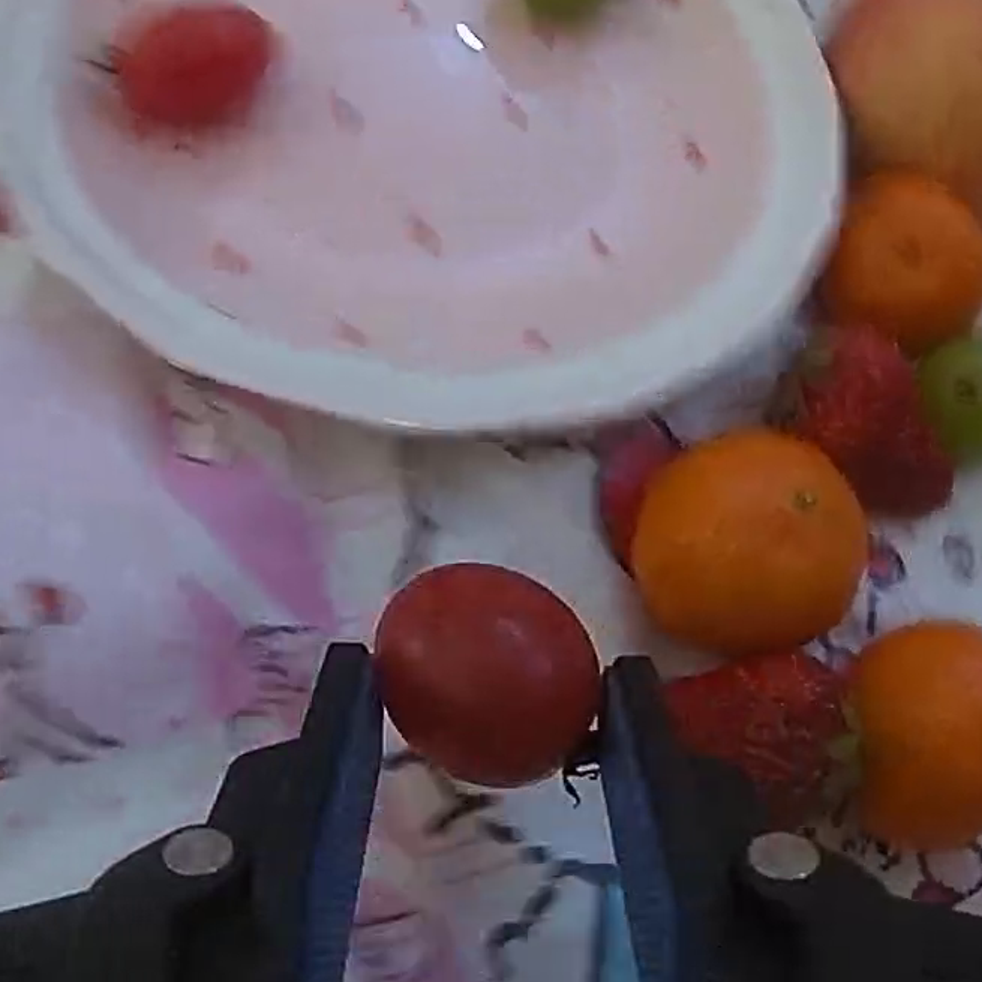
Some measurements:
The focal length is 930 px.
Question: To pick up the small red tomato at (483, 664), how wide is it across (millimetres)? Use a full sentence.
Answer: The physical width of the small red tomato at (483, 664) comes out to 31 millimeters.

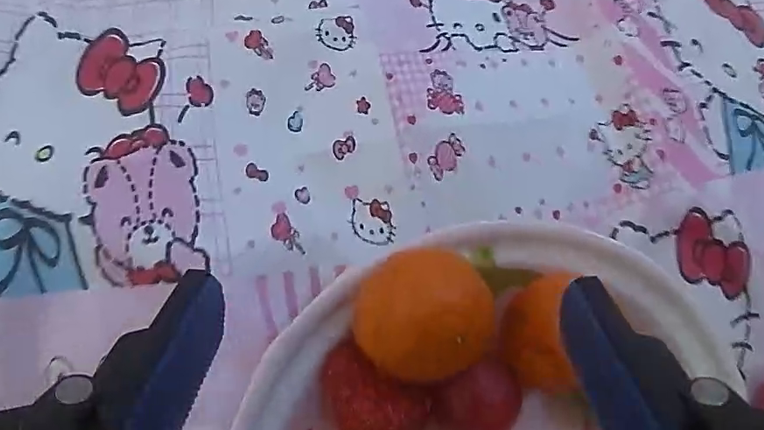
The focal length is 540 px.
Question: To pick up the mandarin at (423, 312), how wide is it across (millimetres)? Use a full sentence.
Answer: The physical width of the mandarin at (423, 312) comes out to 43 millimeters.

